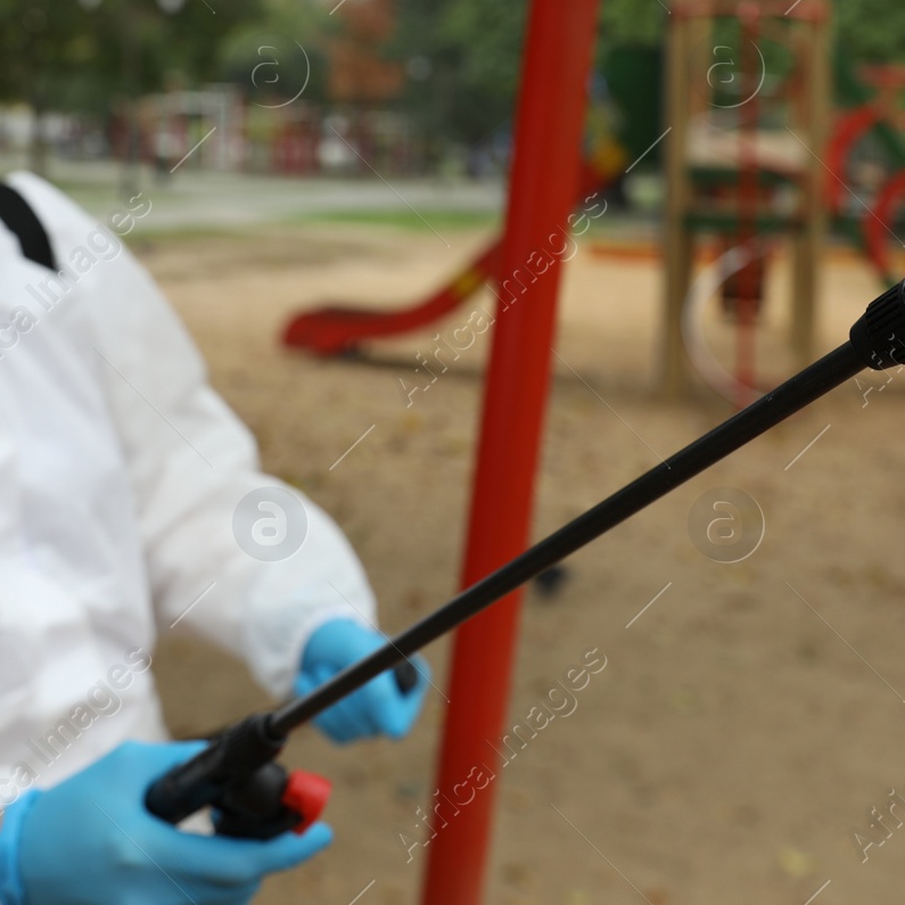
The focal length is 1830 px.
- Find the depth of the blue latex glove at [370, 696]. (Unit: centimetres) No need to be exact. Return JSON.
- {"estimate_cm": 128}
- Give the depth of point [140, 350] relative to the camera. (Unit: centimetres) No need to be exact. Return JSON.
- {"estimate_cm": 139}
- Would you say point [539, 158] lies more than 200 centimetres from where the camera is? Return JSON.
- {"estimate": false}
